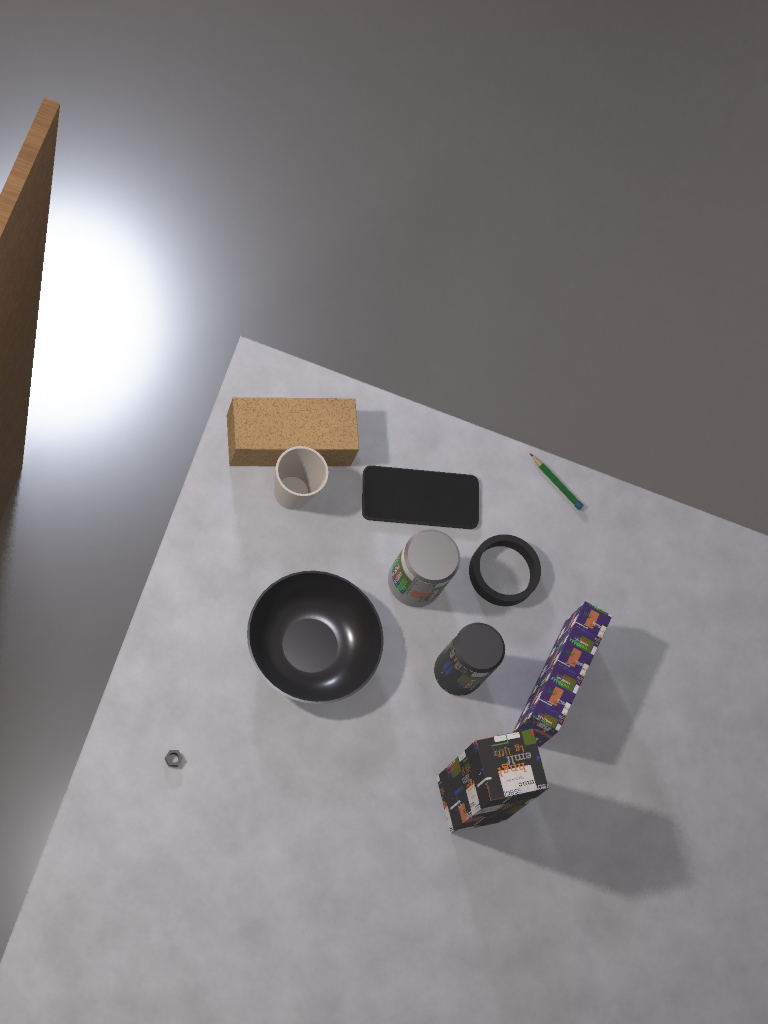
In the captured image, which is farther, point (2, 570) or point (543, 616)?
point (2, 570)

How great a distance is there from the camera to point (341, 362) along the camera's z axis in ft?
12.027

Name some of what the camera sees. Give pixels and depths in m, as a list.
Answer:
- cup (299,476): 2.669 m
- bowl (315,637): 2.604 m

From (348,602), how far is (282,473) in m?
0.195

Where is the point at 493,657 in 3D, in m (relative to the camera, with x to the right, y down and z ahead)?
(0.138, 0.183, 2.519)

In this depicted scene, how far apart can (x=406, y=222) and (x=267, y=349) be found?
44.35 inches

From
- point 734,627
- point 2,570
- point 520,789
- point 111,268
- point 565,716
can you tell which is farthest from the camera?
point 111,268

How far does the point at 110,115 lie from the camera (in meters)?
3.740

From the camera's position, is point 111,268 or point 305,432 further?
point 111,268

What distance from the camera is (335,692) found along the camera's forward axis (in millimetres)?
2564

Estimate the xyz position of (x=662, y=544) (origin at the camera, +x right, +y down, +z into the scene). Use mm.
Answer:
(383, 45, 2755)

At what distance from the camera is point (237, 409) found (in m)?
2.624

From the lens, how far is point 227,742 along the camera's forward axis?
8.325 ft

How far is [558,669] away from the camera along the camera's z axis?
2563 millimetres

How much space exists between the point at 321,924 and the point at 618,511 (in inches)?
27.79

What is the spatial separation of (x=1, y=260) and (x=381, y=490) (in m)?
0.617

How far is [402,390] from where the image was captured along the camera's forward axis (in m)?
3.672

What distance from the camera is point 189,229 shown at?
3.694 metres
